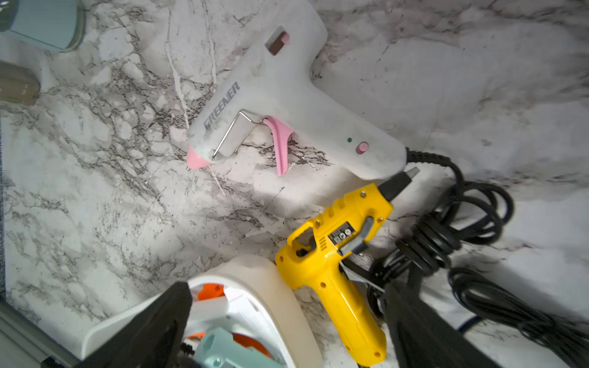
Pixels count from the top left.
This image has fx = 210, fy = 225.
To face the pink trigger at 280,139 head-on, the arm should shift in its camera frame up.
The axial distance from the jaws to the yellow glue gun at 331,264 is 0.055m.
Lining my fingers up with the pink trigger at 280,139 takes a sideways move of 0.007m left.
